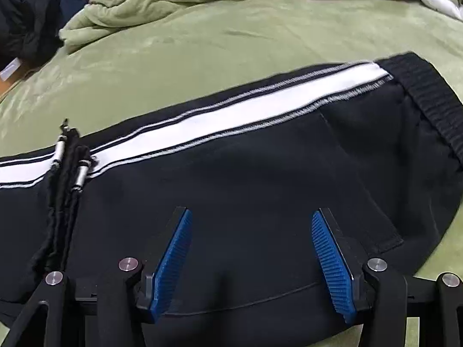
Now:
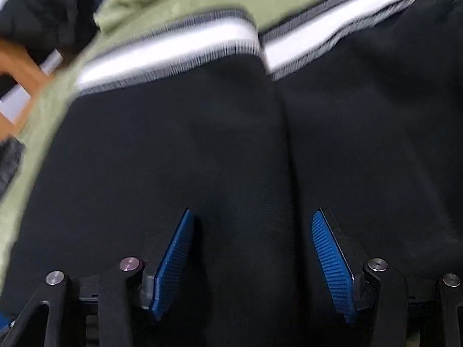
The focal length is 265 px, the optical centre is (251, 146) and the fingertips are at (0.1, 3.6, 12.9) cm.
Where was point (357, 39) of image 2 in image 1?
[330, 107]
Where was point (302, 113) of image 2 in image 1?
[282, 155]
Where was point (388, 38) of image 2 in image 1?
[355, 109]
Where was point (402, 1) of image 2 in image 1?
[370, 83]
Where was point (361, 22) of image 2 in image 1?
[336, 96]
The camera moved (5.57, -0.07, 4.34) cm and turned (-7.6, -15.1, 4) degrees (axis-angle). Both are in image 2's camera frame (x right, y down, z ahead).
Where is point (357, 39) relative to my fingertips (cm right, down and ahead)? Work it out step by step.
In image 1: (330, 107)
Lens distortion: too large to triangulate
Depth by eye ≈ 16.3 cm
Right of the camera ≈ 7.4 cm
Down from the camera ≈ -7.4 cm
From the fingertips = (right, down, depth) - fingertips = (7.4, -7.4, 16.3) - (0.1, 3.6, 12.9) = (7.3, -11.0, 3.4) cm
Between the fingers? no
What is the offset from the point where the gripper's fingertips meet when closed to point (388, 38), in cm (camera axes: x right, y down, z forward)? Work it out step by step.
In image 1: (355, 109)
Lens distortion: too large to triangulate
Depth by eye ≈ 15.0 cm
Right of the camera ≈ 9.2 cm
Down from the camera ≈ -7.3 cm
From the fingertips = (right, down, depth) - fingertips = (9.2, -7.3, 15.0) - (0.1, 3.6, 12.9) = (9.1, -10.9, 2.1) cm
Between the fingers? no
